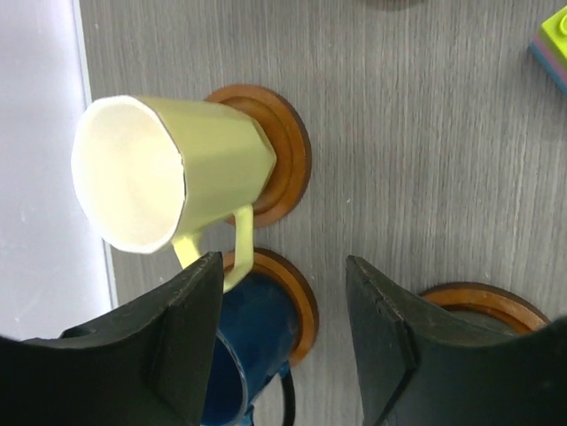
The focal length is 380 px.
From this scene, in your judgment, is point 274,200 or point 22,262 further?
point 22,262

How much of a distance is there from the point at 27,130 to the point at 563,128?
420 millimetres

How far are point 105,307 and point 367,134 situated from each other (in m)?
0.359

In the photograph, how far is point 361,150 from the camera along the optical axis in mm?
259

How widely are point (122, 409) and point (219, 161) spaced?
0.155 metres

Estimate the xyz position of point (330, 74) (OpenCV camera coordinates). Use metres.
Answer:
(0.032, -0.094, 0.259)

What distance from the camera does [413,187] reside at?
0.815 feet

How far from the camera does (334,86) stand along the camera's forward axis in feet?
0.849

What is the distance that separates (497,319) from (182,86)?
0.941 ft

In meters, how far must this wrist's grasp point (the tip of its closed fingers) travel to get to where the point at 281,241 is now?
0.157

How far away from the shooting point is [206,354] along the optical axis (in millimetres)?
117

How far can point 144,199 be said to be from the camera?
22.0cm

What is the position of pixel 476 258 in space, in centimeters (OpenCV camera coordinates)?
(12.2, 2.9, 23.9)

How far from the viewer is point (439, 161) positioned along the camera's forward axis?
9.35 inches

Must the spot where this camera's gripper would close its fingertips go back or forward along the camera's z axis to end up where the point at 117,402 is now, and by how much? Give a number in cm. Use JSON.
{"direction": "back", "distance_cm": 9.0}

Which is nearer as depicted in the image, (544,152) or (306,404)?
(544,152)

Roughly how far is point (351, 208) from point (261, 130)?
0.083 m

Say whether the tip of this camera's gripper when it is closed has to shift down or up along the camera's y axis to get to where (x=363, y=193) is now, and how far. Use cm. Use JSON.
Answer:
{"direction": "up", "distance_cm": 3.3}

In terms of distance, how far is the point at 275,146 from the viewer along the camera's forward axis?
0.276 meters

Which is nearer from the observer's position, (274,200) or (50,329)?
(274,200)

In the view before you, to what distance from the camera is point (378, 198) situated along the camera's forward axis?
0.261 meters

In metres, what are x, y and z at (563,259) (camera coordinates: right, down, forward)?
(0.162, 0.027, 0.217)

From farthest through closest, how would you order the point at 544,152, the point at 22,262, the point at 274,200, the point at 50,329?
the point at 50,329, the point at 22,262, the point at 274,200, the point at 544,152

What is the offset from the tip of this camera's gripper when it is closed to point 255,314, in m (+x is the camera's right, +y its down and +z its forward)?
(-0.019, 0.051, 0.113)

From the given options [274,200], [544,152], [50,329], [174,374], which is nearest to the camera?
[174,374]

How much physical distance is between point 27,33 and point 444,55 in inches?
14.09

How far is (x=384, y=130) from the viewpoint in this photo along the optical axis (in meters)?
0.249
